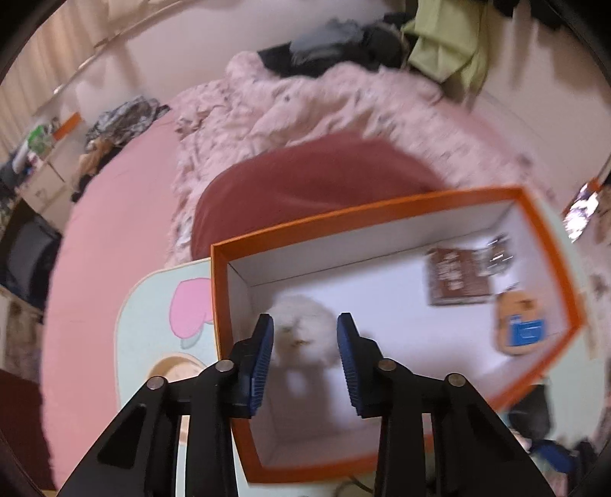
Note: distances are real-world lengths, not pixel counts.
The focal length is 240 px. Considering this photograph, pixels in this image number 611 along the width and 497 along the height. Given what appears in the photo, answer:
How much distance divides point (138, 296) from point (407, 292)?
0.24 meters

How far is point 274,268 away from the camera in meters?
0.16

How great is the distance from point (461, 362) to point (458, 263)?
7.4cm

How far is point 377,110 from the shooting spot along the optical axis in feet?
1.30

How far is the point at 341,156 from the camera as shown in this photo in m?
0.22

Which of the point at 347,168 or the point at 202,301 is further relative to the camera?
the point at 347,168

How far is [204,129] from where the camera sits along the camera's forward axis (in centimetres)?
63.1

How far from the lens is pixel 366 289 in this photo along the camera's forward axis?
165 millimetres

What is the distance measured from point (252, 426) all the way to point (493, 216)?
223 mm

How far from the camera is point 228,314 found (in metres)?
0.12

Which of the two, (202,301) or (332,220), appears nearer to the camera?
(332,220)

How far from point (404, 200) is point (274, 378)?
14.1 centimetres

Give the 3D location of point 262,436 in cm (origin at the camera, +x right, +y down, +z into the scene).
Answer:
(-2.5, 10.4, 10.8)

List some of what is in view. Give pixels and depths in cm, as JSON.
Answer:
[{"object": "brown packet", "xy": [458, 275], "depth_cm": 14.3}, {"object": "white fluffy ball", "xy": [302, 333], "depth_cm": 14.8}, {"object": "orange box", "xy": [382, 212], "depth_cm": 12.6}, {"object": "rumpled blanket", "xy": [306, 111], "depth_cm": 38.2}]

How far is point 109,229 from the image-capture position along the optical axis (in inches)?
20.82

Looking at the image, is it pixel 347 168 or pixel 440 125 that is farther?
pixel 440 125

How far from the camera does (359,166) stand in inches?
8.53

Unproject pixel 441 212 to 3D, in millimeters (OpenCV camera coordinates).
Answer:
(90, -31, 132)
